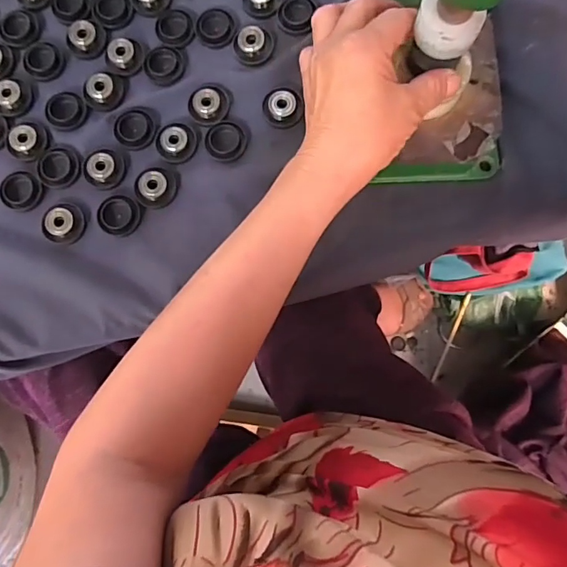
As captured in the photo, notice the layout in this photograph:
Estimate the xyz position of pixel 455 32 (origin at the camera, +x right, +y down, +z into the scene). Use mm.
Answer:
(101, -148, 279)

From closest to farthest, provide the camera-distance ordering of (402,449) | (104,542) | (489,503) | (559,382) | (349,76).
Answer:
(104,542), (489,503), (349,76), (402,449), (559,382)

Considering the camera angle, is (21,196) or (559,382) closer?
(21,196)

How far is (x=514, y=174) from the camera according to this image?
36.0 cm

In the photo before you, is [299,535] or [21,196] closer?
[299,535]

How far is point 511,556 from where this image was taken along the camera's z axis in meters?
0.209

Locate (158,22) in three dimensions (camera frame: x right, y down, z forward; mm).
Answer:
(-105, -218, 396)

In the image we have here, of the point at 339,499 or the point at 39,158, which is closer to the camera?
the point at 339,499

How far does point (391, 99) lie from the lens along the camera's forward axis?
28.2cm

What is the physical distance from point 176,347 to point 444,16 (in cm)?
24.8

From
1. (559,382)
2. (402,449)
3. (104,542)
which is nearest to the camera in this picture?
(104,542)

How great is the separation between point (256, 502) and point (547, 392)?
554 millimetres

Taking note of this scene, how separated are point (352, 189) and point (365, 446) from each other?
178 millimetres

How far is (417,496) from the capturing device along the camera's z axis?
27.0 centimetres

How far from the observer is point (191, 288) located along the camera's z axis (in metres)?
0.286

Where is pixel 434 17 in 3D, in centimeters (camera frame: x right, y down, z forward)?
(8.8, -15.6, 27.8)

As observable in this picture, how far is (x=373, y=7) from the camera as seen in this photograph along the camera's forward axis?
0.307 meters

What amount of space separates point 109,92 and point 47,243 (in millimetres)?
132

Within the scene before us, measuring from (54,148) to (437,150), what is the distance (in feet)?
0.977

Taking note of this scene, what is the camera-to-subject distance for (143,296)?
1.200 feet

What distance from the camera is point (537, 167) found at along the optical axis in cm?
36.2

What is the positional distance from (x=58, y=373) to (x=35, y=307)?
80mm

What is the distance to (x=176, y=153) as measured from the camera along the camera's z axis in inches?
14.95
